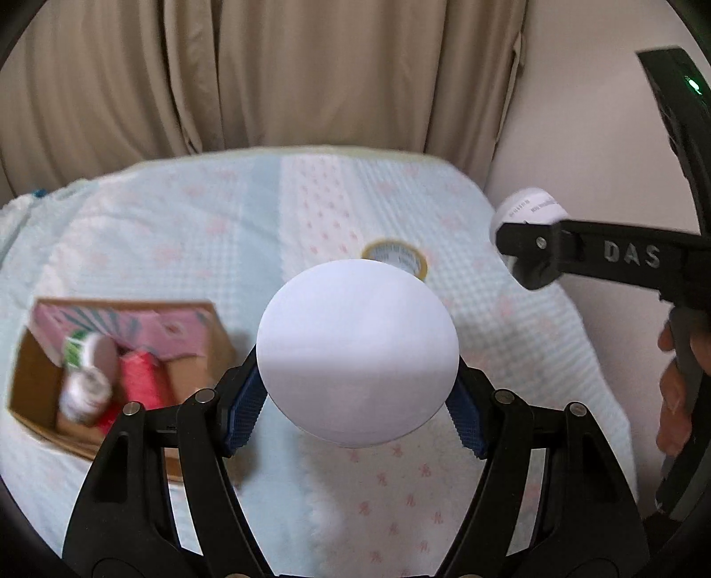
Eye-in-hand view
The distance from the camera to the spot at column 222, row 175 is 53 centimeters.
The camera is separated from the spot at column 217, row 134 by 68 centimeters.
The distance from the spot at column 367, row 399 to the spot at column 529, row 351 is 35 centimeters.
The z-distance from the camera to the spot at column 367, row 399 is 7 centimeters.
